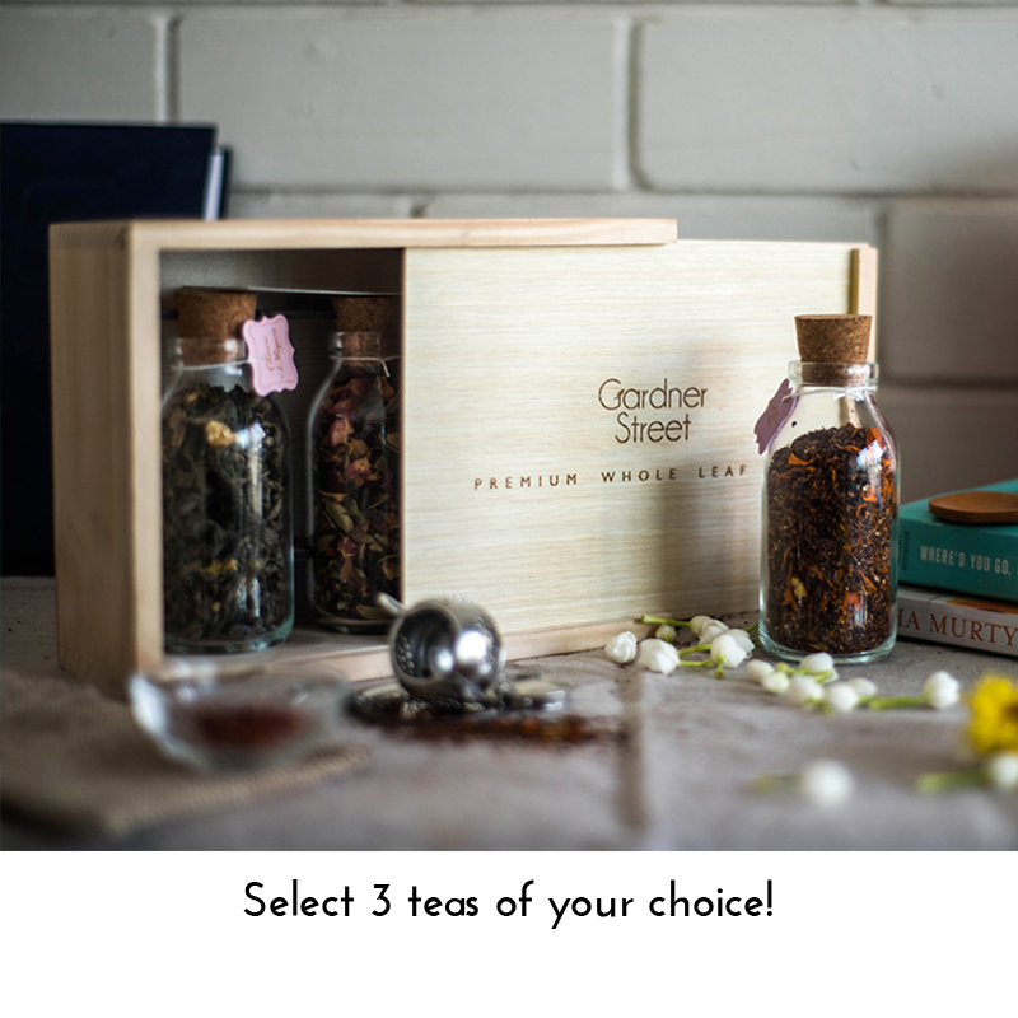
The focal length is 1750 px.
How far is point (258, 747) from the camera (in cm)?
49.4
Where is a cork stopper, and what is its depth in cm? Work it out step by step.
Pixel: (213, 325)
Opposite edges: (188, 365), (232, 290)
Apparent size = sqrt((232 - 188)**2 + (365 - 290)**2) = 87 px
True size ~ 2.9 cm
Distance from the camera = focal length * true size / apparent size = 1750 * 2.9 / 87 = 58.3 cm
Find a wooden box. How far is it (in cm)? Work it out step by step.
Pixel: (495, 411)
Opposite edges: (56, 430), (871, 309)
Apparent size = sqrt((871 - 56)**2 + (430 - 309)**2) = 824 px
True size ~ 29.1 cm
Distance from the camera = focal length * true size / apparent size = 1750 * 29.1 / 824 = 61.8 cm
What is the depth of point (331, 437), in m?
0.626
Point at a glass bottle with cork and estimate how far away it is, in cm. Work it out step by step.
Pixel: (224, 489)
Opposite edges: (214, 290), (232, 649)
Apparent size = sqrt((232 - 214)**2 + (649 - 290)**2) = 359 px
True size ~ 12.2 cm
Distance from the camera = focal length * true size / apparent size = 1750 * 12.2 / 359 = 59.5 cm
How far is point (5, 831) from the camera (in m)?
0.483
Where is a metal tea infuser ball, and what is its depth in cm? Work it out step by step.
Pixel: (452, 664)
Opposite edges: (391, 649), (564, 690)
Apparent size = sqrt((564 - 391)**2 + (690 - 649)**2) = 178 px
True size ~ 5.7 cm
Distance from the camera = focal length * true size / apparent size = 1750 * 5.7 / 178 = 56.0 cm
